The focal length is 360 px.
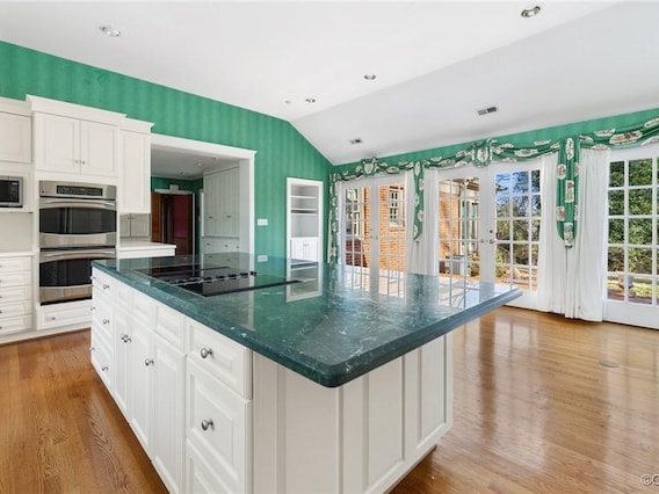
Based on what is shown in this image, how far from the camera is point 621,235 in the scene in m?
3.81

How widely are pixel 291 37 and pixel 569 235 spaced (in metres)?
3.65

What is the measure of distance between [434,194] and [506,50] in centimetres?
223

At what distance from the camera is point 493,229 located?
4.77 m

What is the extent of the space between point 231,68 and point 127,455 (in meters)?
3.73

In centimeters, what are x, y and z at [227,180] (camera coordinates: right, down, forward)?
(-172, -114, 615)

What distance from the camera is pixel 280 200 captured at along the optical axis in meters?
5.98

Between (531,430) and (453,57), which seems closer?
(531,430)

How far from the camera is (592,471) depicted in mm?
1528

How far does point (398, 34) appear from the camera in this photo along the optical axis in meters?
3.18

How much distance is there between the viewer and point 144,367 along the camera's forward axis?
1.63m

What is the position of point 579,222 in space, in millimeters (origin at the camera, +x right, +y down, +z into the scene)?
(2838, -283, 3945)

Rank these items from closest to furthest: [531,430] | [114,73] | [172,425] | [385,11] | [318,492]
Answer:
[318,492]
[172,425]
[531,430]
[385,11]
[114,73]

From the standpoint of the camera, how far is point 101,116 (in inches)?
145

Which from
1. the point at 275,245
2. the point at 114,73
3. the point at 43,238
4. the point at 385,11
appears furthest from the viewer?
the point at 275,245

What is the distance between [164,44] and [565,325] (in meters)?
5.01

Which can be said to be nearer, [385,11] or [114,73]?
[385,11]

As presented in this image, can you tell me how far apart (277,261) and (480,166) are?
353 centimetres

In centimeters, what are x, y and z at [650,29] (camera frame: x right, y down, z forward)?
(264, -179, 284)

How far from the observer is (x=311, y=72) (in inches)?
159

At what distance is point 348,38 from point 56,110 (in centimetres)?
281

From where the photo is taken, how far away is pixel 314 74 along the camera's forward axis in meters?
4.10
